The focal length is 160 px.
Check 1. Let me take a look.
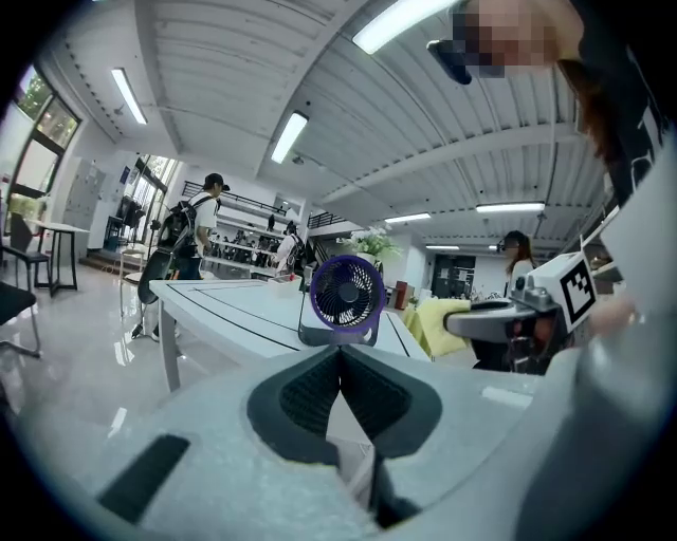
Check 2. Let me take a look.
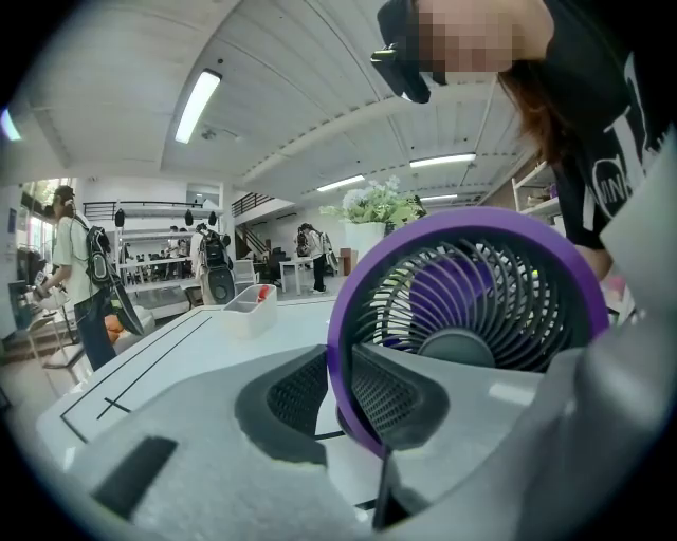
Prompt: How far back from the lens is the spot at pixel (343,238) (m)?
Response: 4.83

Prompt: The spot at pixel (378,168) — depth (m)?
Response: 3.45

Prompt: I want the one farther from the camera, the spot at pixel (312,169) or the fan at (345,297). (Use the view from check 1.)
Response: spot at pixel (312,169)

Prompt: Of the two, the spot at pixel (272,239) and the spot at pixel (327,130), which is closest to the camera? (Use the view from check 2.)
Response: spot at pixel (327,130)

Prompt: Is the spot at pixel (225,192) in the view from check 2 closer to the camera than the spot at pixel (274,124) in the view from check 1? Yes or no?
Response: No

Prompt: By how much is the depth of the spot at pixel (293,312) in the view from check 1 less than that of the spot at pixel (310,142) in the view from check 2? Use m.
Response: 1.67

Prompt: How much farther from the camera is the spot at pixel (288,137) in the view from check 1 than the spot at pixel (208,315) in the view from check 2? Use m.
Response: 1.27

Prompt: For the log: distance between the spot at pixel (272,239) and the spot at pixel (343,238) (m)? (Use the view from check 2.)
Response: 2.46

